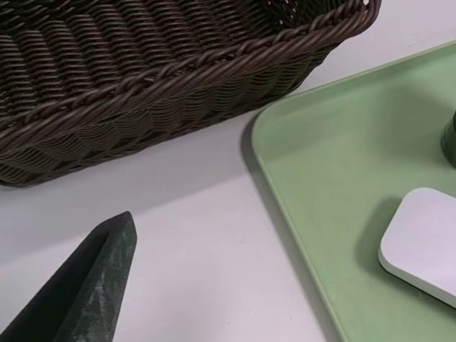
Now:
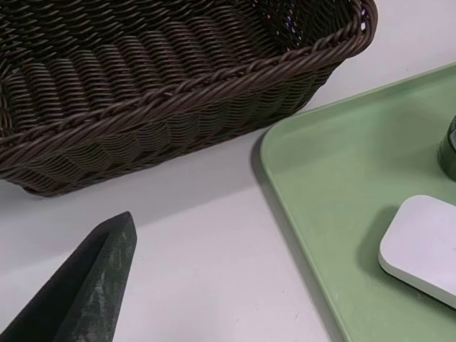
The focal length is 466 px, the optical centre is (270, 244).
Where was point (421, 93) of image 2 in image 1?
[424, 72]
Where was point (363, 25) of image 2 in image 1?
[366, 0]
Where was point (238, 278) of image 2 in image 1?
[228, 276]
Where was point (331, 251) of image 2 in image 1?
[327, 247]
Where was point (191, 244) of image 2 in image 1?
[178, 239]
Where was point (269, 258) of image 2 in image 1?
[261, 254]
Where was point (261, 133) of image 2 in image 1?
[251, 116]
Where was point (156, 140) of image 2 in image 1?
[138, 126]
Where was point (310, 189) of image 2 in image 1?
[306, 178]
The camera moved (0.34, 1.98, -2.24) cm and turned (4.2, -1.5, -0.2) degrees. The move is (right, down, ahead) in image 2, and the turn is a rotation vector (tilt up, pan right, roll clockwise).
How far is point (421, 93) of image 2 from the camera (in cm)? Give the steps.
Match in image 1: (424, 72)
Lens distortion: small
Corrected for the turn = (424, 72) rotated by (-4.2, 1.5, 0.2) degrees = (434, 109)
Shift in y = 109 − 93 = 16 px
Pixels from centre = 109 − 244 = -135 px
Depth = (focal length × move down − pixels from centre × move ahead) / shift = (466 × 1.98 − (-135) × (-2.24)) / 16 = (922.68 − 302.4) / 16 = 620.28 / 16 = 38.8 cm
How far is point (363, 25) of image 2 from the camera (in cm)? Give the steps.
Match in image 1: (366, 0)
Lens distortion: small
Corrected for the turn = (366, 0) rotated by (-4.2, 1.5, 0.2) degrees = (376, 41)
Shift in y = 41 − 25 = 16 px
Pixels from centre = 41 − 244 = -203 px
Depth = (focal length × move down − pixels from centre × move ahead) / shift = (466 × 1.98 − (-203) × (-2.24)) / 16 = (922.68 − 454.72) / 16 = 467.96 / 16 = 29.2 cm
